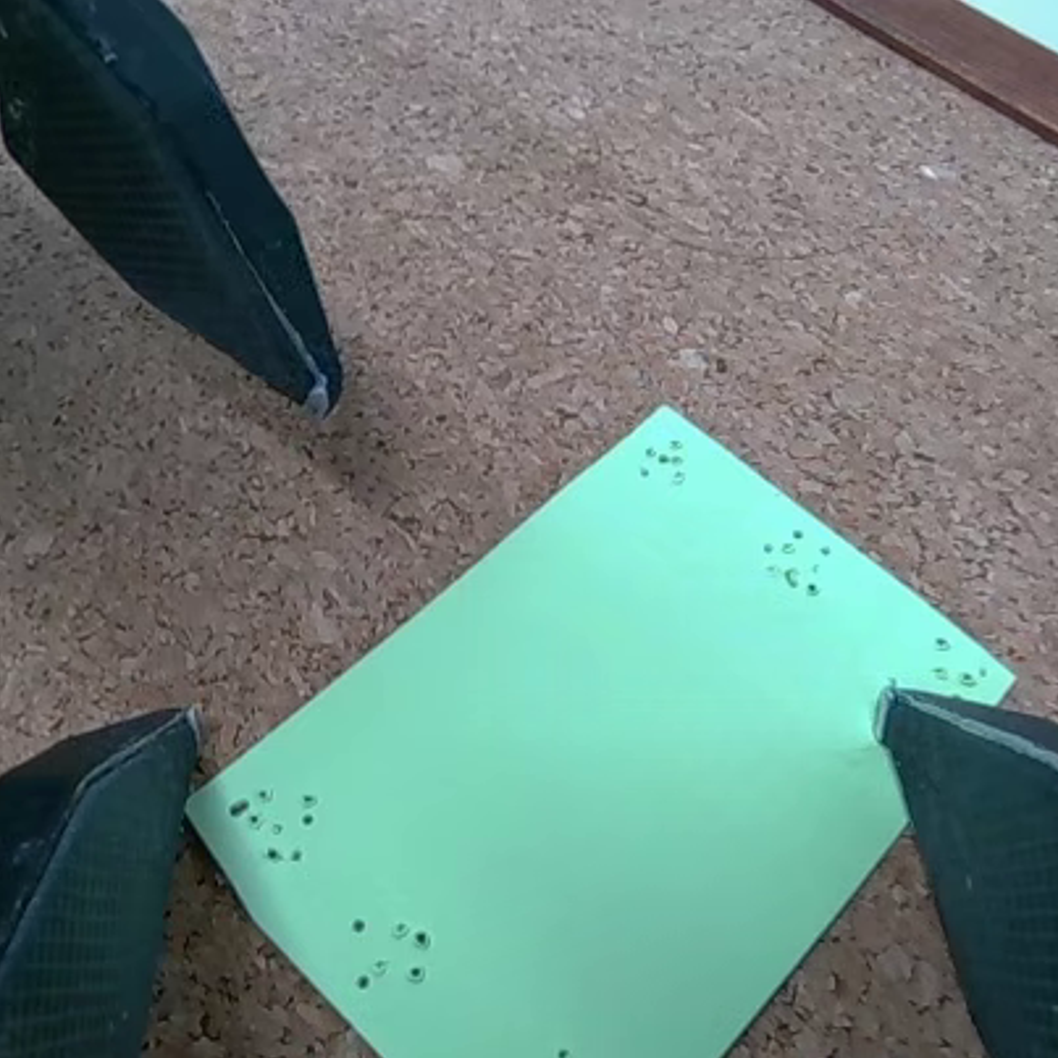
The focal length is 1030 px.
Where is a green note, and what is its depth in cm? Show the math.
Location: (552, 838)
Endpoints: (444, 594), (792, 969)
Size in the image = sqrt((792 - 444)^2 + (969 - 594)^2) = 512 px
Real size: about 5.2 cm
Depth = focal length * real size / size in the image = 1030 * 5.2 / 512 = 10.5 cm
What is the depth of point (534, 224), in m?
0.149
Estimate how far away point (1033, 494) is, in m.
0.122
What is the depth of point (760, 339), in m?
0.136
